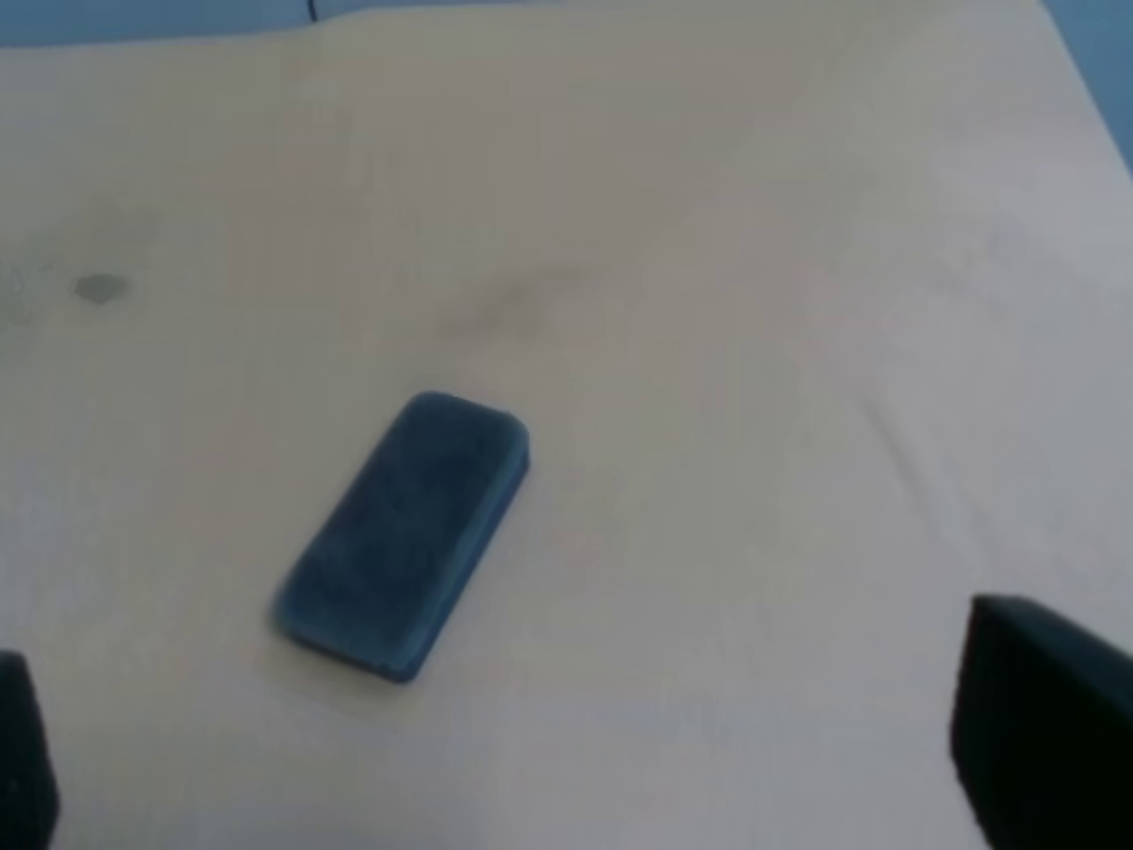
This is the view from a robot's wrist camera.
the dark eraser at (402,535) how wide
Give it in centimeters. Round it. approx. 6 centimeters
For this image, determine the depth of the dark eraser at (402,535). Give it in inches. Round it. approx. 16 inches
